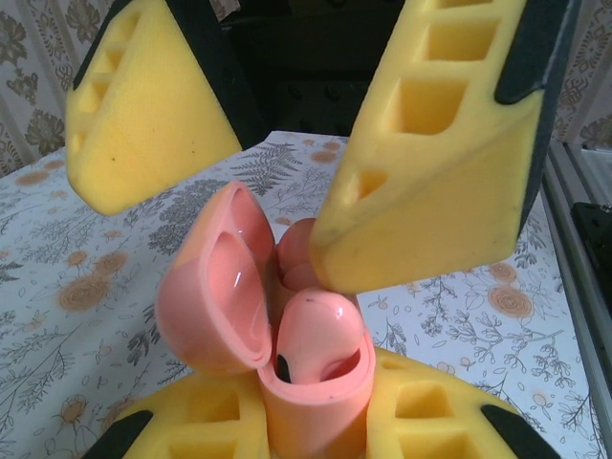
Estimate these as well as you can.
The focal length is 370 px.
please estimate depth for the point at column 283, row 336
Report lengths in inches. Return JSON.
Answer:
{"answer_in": 2.5}
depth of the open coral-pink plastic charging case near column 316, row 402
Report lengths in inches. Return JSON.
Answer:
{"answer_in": 2.3}
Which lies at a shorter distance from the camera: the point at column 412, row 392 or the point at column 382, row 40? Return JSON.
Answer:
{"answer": "point at column 412, row 392"}
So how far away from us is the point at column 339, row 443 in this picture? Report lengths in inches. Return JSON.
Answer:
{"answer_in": 2.5}
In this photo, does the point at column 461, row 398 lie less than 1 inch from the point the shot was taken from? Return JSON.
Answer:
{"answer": false}
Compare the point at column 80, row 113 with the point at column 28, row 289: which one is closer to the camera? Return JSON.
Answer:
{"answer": "point at column 80, row 113"}
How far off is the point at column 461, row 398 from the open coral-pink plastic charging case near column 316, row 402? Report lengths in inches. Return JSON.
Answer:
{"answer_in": 1.0}
